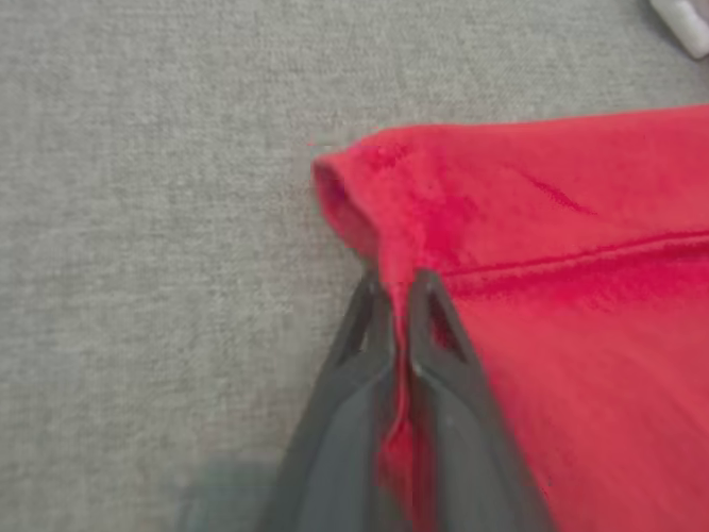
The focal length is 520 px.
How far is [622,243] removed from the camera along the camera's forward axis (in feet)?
0.336

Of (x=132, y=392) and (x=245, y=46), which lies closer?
(x=132, y=392)

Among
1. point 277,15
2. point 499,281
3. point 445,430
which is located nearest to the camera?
point 445,430

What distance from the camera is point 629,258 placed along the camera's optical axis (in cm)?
10.2

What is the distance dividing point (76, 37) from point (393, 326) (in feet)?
0.297

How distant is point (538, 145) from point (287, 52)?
0.060m

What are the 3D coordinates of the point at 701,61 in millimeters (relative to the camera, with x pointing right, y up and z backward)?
(101, 60, -139)

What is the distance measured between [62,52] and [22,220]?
3.9cm

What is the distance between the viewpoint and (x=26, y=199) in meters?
0.097

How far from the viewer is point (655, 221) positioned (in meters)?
0.104

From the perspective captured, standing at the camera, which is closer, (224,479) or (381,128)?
(224,479)

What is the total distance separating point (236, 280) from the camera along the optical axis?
0.096 m

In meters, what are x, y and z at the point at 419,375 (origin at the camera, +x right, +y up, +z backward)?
(0.010, -0.016, -0.077)

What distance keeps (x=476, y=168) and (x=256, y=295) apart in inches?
1.96

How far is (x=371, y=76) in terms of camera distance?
11.9 centimetres

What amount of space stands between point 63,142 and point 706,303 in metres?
0.131

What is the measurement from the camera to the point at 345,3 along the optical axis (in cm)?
12.7

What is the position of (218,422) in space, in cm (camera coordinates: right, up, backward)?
(-2.1, -2.5, -8.7)

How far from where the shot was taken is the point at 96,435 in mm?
84

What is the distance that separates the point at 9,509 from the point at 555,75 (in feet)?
0.458

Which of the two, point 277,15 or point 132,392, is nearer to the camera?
point 132,392

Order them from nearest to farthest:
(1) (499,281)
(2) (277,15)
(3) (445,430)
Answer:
(3) (445,430), (1) (499,281), (2) (277,15)

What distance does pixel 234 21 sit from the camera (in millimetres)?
120
